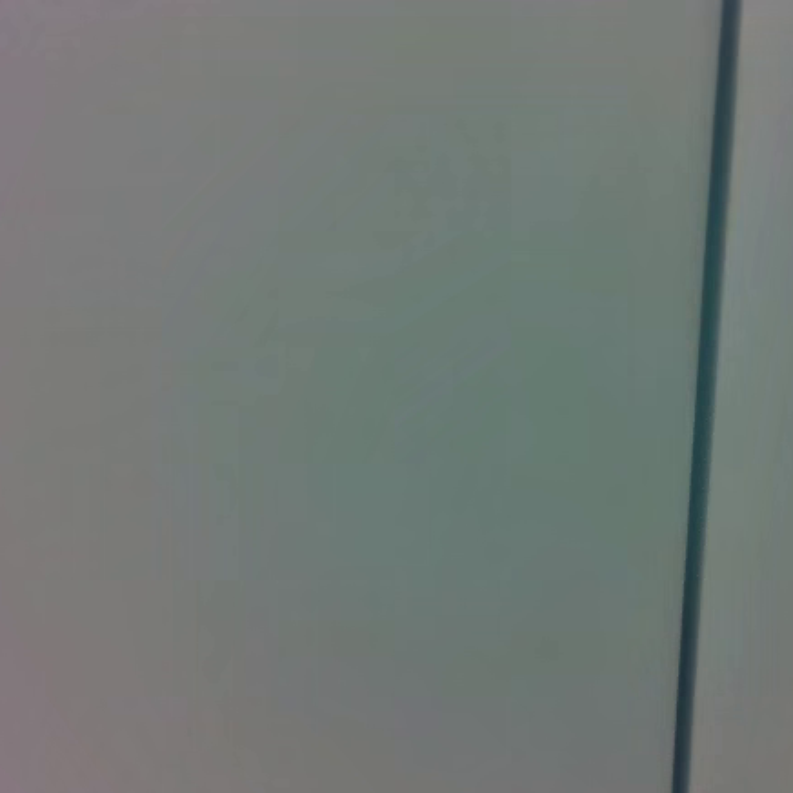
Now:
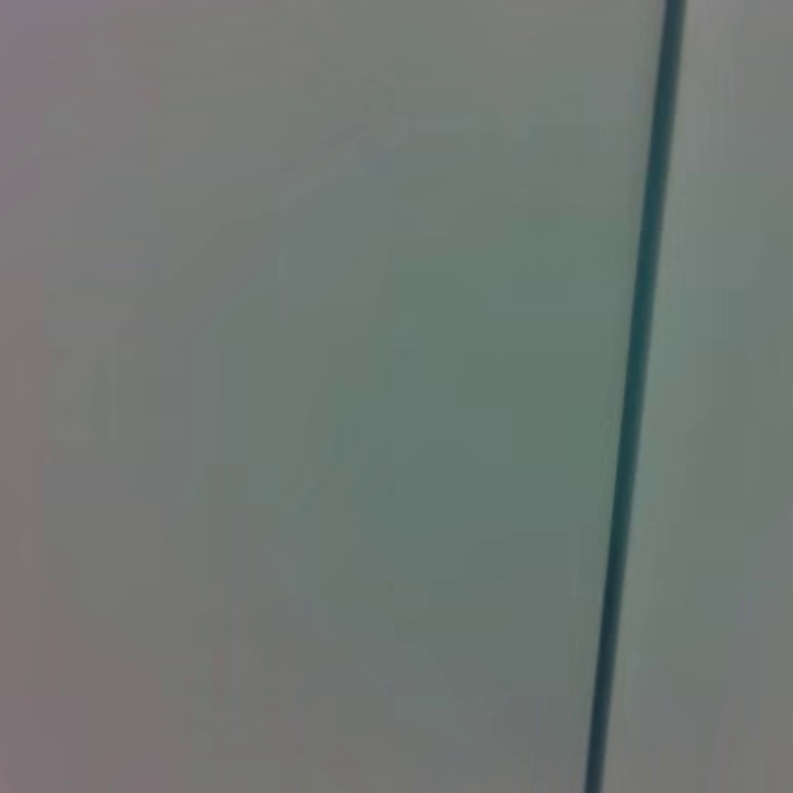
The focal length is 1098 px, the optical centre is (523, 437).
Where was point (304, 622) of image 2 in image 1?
[221, 628]
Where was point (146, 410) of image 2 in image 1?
[45, 424]
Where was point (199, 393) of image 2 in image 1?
[99, 405]
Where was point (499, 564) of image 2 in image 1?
[415, 562]
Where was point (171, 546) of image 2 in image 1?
[80, 559]
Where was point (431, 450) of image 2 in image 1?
[342, 452]
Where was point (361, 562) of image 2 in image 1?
[275, 567]
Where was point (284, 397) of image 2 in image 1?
[188, 406]
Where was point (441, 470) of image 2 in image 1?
[352, 472]
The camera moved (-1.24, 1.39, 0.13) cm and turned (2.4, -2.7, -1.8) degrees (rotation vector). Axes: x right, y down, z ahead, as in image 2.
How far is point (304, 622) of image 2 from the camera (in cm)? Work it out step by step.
Match in image 1: (221, 628)
Lens distortion: small
Corrected for the turn = (221, 628) rotated by (-2.4, 2.7, 1.8) degrees = (267, 664)
Parallax in y = 664 − 622 = 42 px
Pixels from centre = 664 − 437 = 227 px
Depth = (focal length × move down − pixels from centre × move ahead) ÷ parallax = (1098 × 1.39 − 227 × 0.13) ÷ 42 = (1526.22 − 29.51) ÷ 42 = 1496.71 ÷ 42 = 35.6 cm
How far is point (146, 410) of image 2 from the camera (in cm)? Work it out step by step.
Match in image 1: (45, 424)
Lens distortion: small
Corrected for the turn = (45, 424) rotated by (-2.4, 2.7, 1.8) degrees = (105, 456)
Parallax in y = 456 − 410 = 46 px
Pixels from centre = 456 − 437 = 19 px
Depth = (focal length × move down − pixels from centre × move ahead) ÷ parallax = (1098 × 1.39 − 19 × 0.13) ÷ 46 = (1526.22 − 2.47) ÷ 46 = 1523.75 ÷ 46 = 33.1 cm
